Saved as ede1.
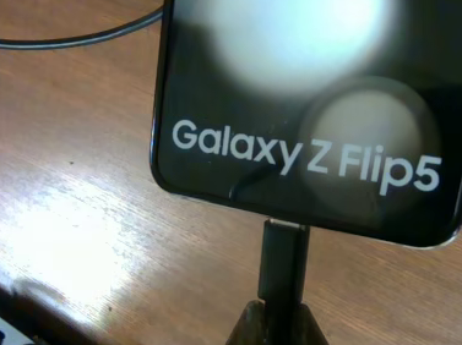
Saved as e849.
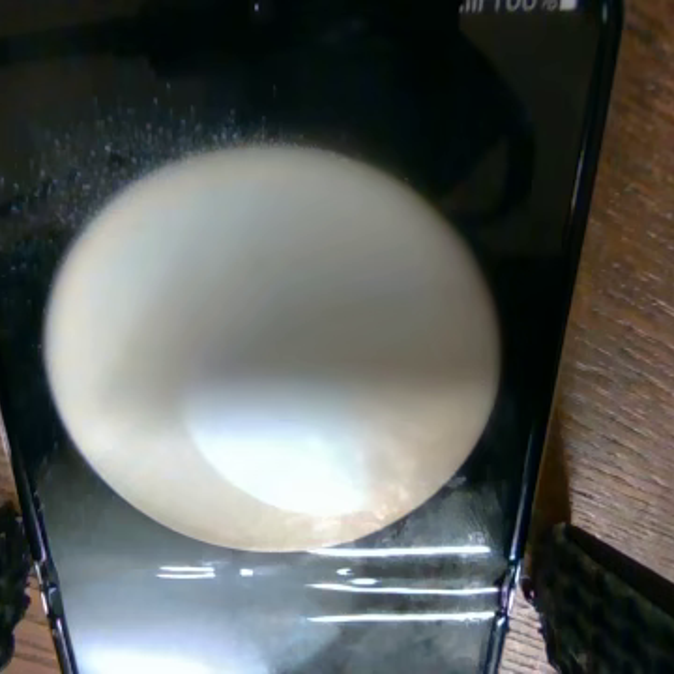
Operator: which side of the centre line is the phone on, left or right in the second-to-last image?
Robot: right
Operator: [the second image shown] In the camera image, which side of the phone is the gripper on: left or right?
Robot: right
